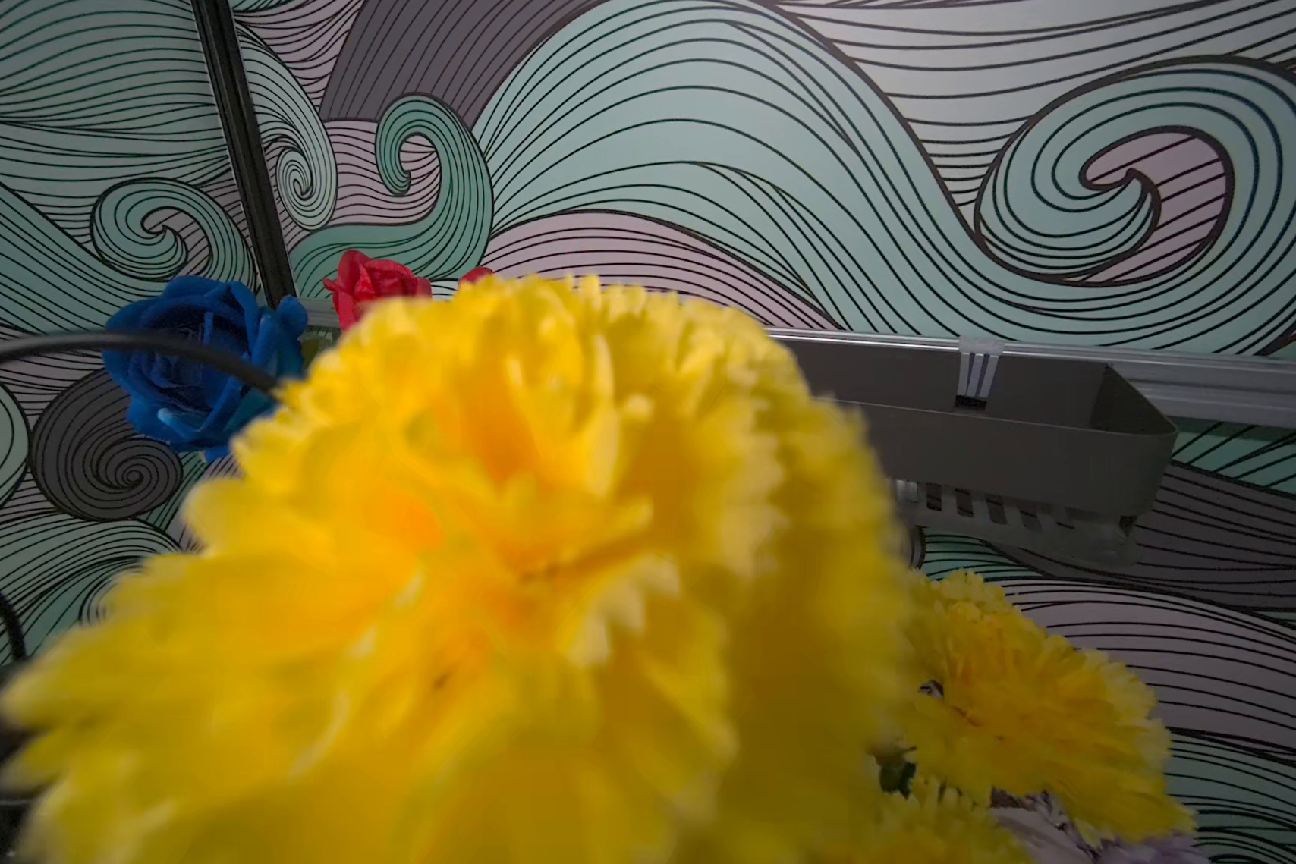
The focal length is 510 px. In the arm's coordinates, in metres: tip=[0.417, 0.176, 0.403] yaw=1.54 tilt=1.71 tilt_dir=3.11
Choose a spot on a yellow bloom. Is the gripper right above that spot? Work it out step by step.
Yellow bloom: pixel (1032, 717)
Spot straight below the gripper: (596, 712)
Error right in the image ≈ 0.112 m
Error up in the image ≈ 0.030 m
Image right, in the arm's axes = (cos(yaw), sin(yaw)) = (cos(1.54), sin(1.54)) = (0.031, 1.000)
Image up, in the arm's axes = (-sin(yaw), cos(yaw)) = (-1.000, 0.031)
Move = error right × image right + error up × image up = 0.112 × (0.031, 1.000) + 0.030 × (-1.000, 0.031) = (-0.027, 0.113) m
New position = tip + move = (0.417, 0.176) + (-0.027, 0.113) = (0.390, 0.289) m
Length of the move = √((-0.027)² + 0.113²) = 0.116 m
Lined up (within 0.02 m)? 0.116 ≥ 0.02, so no
